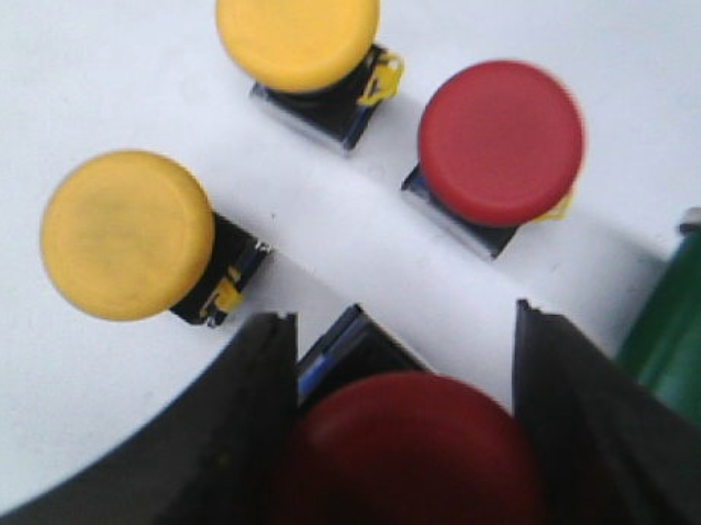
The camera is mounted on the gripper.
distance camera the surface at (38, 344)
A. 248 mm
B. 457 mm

A

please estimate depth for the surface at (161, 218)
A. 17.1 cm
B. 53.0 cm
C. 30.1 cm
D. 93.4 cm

A

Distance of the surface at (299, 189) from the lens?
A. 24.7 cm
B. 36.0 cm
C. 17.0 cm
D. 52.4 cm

A

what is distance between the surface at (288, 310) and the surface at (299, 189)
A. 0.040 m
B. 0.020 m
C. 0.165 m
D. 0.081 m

A

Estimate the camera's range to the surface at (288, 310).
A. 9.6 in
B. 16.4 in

A

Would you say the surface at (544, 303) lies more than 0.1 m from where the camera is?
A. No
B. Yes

B

